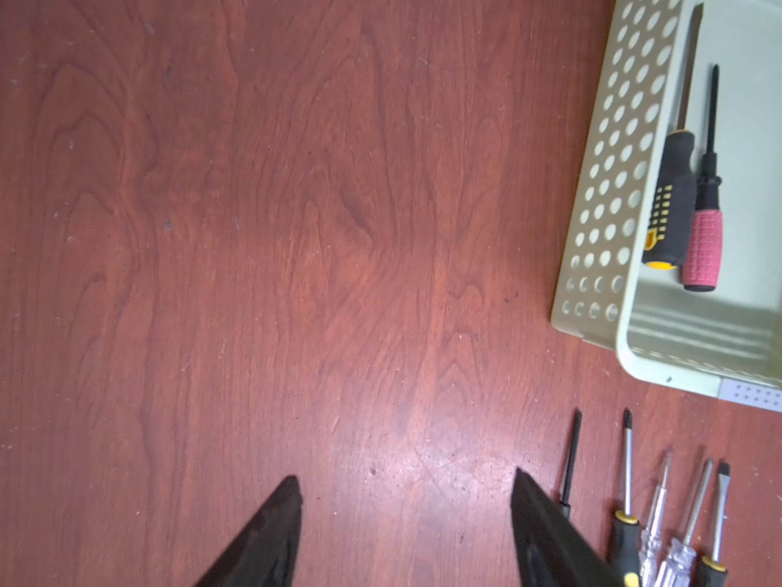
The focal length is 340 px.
[INFO] the black-and-yellow screwdriver at [623, 545] from gripper fingertips: 26.2 cm
